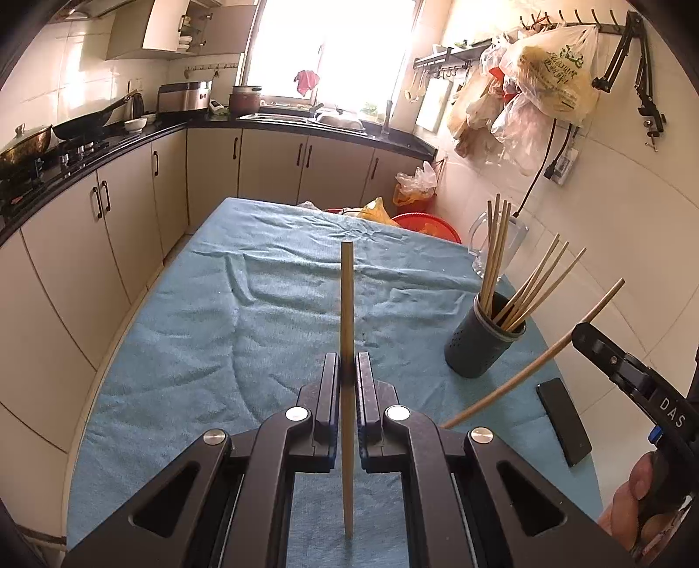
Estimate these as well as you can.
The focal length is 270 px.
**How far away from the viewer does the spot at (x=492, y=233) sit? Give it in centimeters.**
About 29.3 centimeters

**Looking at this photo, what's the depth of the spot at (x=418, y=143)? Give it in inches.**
About 60.6 inches

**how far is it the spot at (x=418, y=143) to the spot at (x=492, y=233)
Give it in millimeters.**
About 1568 millimeters

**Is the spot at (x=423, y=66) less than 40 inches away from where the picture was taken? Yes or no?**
No

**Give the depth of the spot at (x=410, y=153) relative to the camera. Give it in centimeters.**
About 132.5 centimeters

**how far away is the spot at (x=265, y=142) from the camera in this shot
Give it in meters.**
About 1.246 meters

